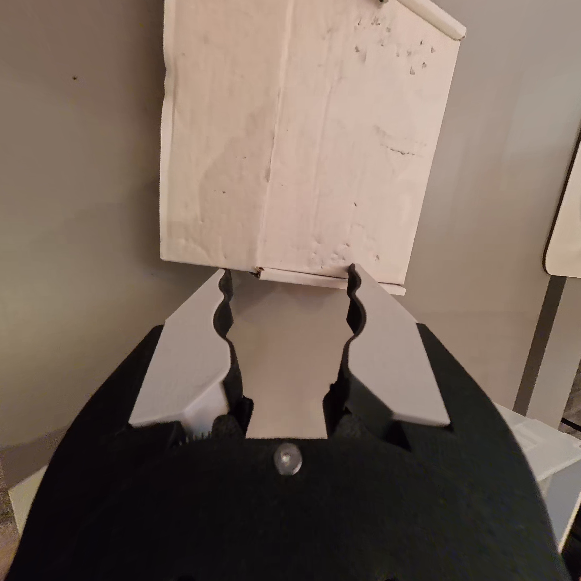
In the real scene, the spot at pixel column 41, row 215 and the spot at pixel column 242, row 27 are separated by 13.6 cm, point to point.
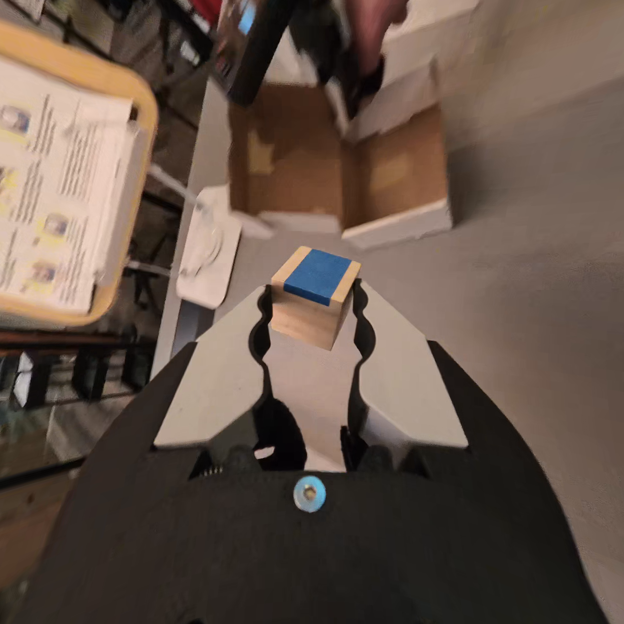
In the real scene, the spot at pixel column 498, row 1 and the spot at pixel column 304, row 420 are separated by 52.2 cm, point to point.
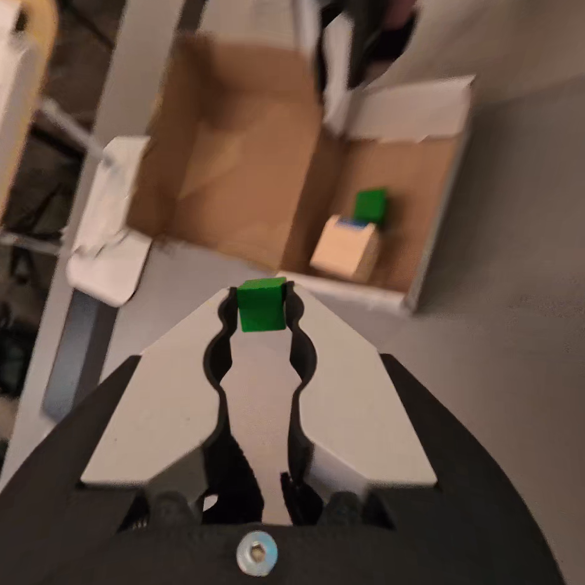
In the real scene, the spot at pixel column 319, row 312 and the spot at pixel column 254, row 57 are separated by 24.9 cm, point to point.
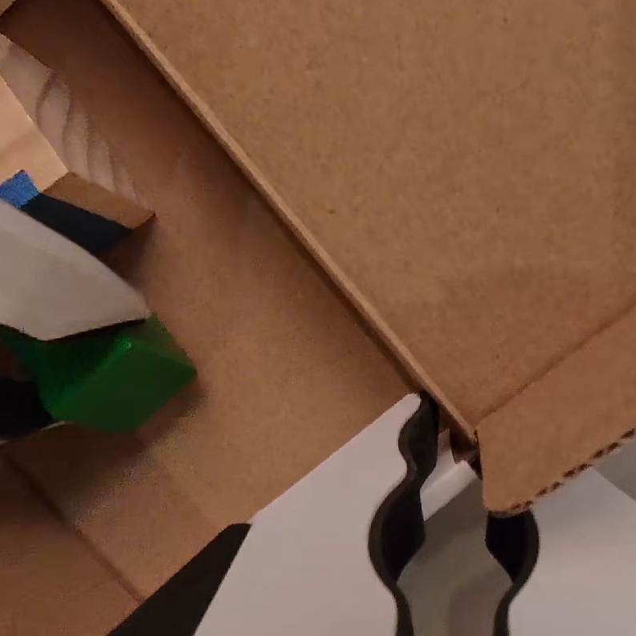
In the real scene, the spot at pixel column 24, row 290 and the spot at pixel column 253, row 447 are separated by 7.2 cm, point to point.
